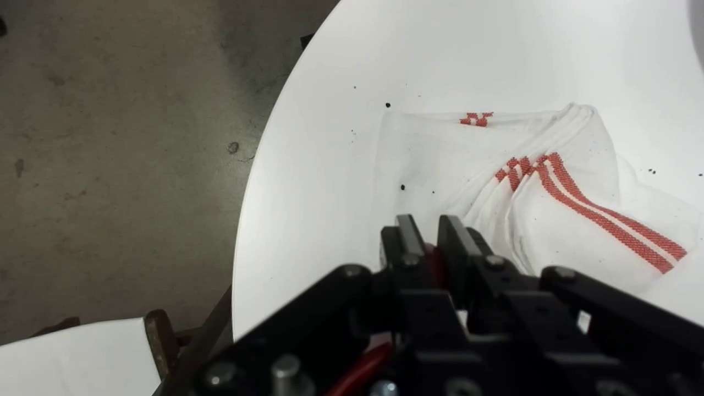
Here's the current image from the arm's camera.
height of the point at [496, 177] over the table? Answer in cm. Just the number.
3.6
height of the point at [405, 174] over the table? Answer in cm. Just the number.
2.4
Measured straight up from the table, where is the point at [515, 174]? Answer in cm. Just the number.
3.5
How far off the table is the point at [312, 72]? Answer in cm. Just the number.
0.0
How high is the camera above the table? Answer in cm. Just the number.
38.3
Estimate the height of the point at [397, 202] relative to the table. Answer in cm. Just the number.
2.4
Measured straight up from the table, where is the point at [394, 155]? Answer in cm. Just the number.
2.7
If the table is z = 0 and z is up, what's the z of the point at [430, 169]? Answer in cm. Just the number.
1.8
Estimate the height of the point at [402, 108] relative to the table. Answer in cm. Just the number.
0.0
